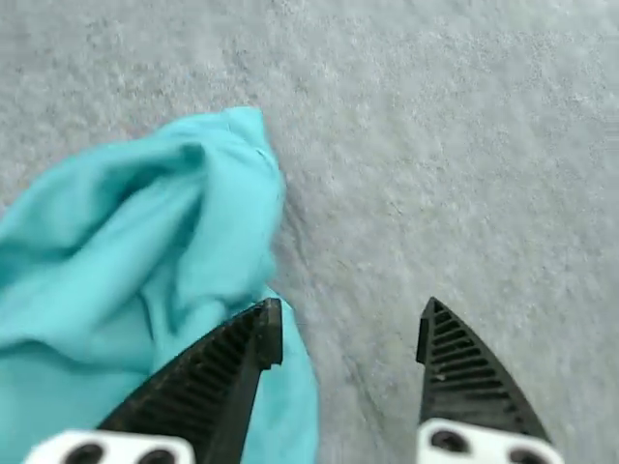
est. distance the point at (310, 279) to the bare grey table cover seen at (465, 145) - 13 cm.
the bare grey table cover seen at (465, 145) z-depth - 28 cm.
the point at (498, 235) camera depth - 28 cm.
the point at (390, 447) distance to camera - 25 cm.
the point at (490, 72) distance from lens - 28 cm.
camera-to-point at (61, 135) distance - 23 cm.
depth to the point at (106, 110) - 23 cm.
